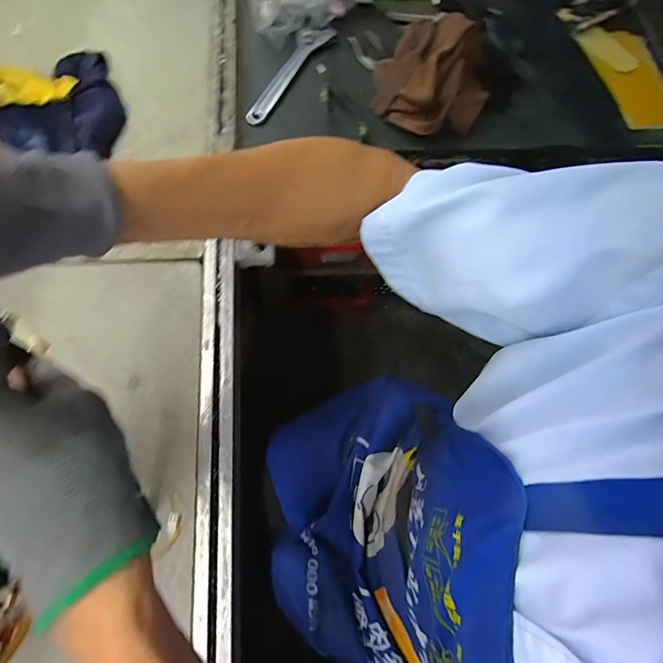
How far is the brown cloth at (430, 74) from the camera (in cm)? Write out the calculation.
Edge pixels: (429, 19), (429, 136)
True size ~ 18.4 cm
Size in pixels = 136 - 19 = 117 px
Focal length ~ 390 px
Depth = focal length * true size / size in pixels = 390 * 18.4 / 117 = 61.3 cm
